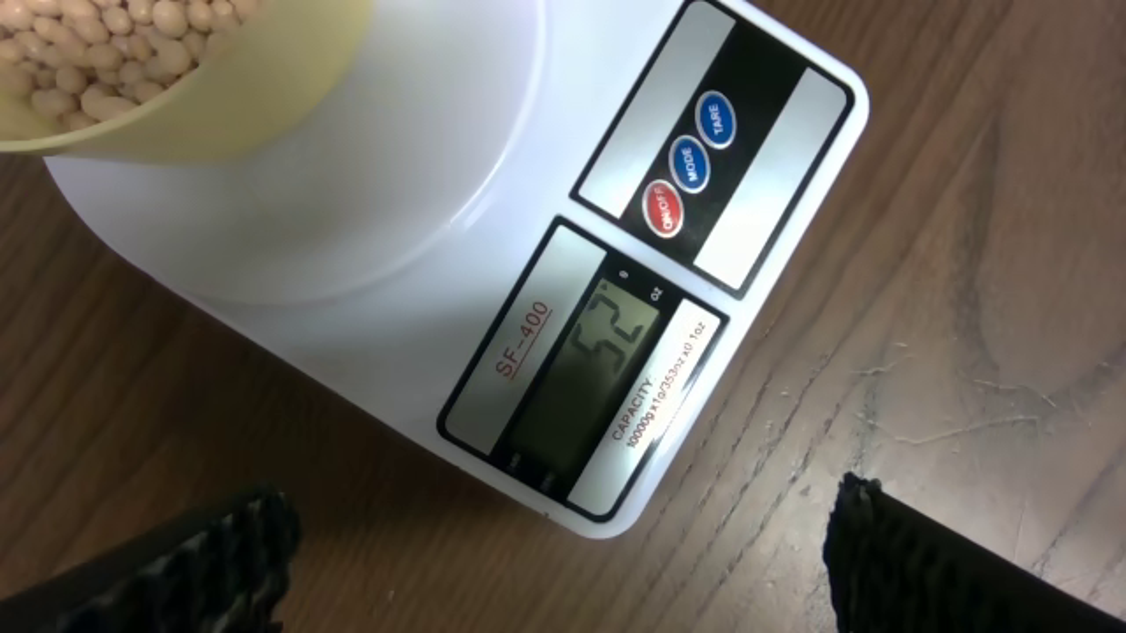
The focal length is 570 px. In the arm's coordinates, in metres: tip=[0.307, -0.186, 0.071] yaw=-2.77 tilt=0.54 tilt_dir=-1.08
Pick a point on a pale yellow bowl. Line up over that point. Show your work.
Pale yellow bowl: at (259, 87)
Going straight down, the gripper lands at: (578, 458)
Gap right in the image ≈ -0.064 m
Gap up in the image ≈ 0.082 m
Image right, in the arm's axes = (cos(yaw), sin(yaw)) = (cos(-2.77), sin(-2.77)) = (-0.932, -0.363)
Image up, in the arm's axes = (-sin(yaw), cos(yaw)) = (0.363, -0.932)
Move = gap right × image right + gap up × image up = -0.064 × (-0.932, -0.363) + 0.082 × (0.363, -0.932) = (0.089, -0.053) m
Target = tip + move = (0.307, -0.186) + (0.089, -0.053) = (0.396, -0.239) m
Length of the move = √(0.089² + (-0.053)²) = 0.104 m
Lined up before moving (within 0.02 m)? 0.104 ≥ 0.02, so no
